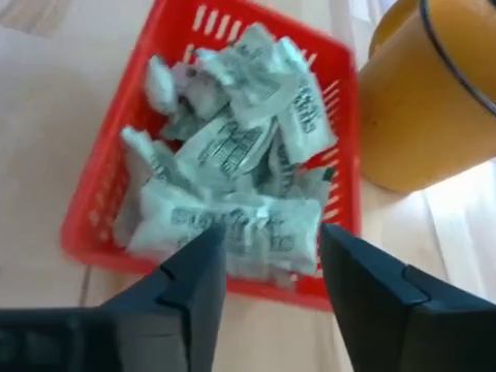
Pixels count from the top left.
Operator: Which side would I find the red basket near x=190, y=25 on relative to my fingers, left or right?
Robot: left
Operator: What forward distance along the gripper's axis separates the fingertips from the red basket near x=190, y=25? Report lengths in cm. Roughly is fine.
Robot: 10
